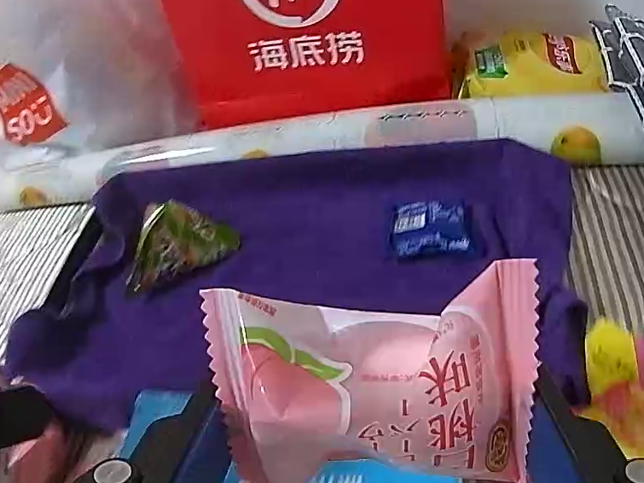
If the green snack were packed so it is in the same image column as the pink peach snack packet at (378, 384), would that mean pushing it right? Yes
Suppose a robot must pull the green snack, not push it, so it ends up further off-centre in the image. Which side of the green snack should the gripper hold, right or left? Left
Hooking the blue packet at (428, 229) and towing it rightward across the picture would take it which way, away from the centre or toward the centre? Away from the centre
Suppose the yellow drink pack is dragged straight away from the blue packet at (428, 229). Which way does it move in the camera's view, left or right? Right
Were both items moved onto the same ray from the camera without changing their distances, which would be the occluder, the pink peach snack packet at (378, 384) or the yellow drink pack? The pink peach snack packet
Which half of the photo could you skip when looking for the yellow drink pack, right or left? Left
